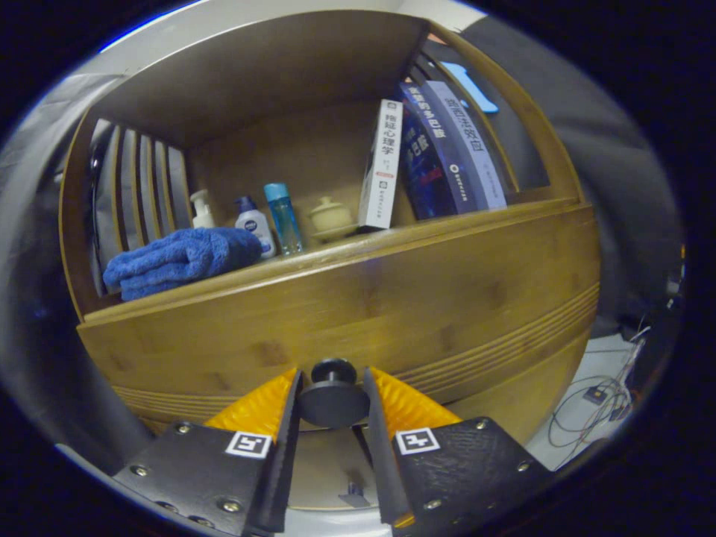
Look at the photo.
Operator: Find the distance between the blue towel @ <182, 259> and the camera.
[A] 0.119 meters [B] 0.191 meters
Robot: B
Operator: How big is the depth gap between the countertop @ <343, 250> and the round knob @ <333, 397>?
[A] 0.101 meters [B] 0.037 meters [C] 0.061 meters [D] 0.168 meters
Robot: B
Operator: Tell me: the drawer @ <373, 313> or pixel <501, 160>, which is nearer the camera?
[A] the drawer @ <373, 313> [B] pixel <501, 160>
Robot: A
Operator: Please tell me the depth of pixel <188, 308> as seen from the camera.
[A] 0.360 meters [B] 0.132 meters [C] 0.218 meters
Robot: B
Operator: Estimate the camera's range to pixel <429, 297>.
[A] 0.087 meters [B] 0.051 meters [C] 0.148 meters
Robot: C
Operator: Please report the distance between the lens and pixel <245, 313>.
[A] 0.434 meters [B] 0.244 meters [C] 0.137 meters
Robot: C
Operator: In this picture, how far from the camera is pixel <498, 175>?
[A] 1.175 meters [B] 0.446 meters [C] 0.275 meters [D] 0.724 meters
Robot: C
